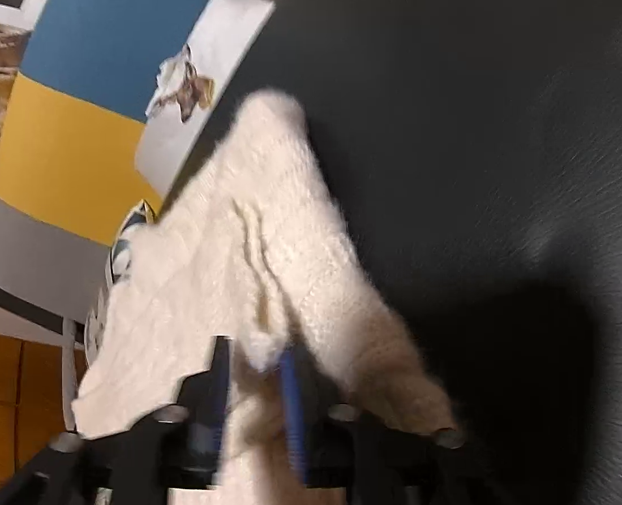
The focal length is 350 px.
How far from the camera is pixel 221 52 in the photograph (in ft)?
1.791

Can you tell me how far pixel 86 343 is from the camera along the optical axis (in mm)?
837

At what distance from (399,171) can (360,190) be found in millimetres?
21

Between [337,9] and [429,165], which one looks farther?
[337,9]

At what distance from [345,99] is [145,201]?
835mm

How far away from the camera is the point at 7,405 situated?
0.930 metres

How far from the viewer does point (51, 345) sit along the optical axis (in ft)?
4.362

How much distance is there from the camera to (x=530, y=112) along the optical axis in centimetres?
9.6

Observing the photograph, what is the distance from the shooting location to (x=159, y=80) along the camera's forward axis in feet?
2.118

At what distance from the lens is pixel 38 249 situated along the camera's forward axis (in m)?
0.821

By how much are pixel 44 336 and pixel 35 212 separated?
90.6 centimetres

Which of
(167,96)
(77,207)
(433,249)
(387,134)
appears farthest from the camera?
(77,207)

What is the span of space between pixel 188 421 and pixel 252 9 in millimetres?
655

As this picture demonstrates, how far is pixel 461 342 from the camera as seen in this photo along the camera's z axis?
0.102 meters

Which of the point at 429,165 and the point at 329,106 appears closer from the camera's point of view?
the point at 429,165

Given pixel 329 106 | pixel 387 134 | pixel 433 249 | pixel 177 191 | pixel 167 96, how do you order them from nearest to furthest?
pixel 433 249, pixel 387 134, pixel 329 106, pixel 177 191, pixel 167 96

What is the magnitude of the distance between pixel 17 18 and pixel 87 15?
1.469 ft

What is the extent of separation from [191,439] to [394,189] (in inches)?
4.52

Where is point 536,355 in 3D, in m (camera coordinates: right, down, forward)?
(0.067, 0.029, 0.082)

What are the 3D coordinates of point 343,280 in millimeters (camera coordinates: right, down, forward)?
(12, 10, 124)

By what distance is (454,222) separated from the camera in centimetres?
11.4

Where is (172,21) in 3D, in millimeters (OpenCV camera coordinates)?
(-298, -549, 631)

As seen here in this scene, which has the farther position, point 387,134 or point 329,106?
point 329,106
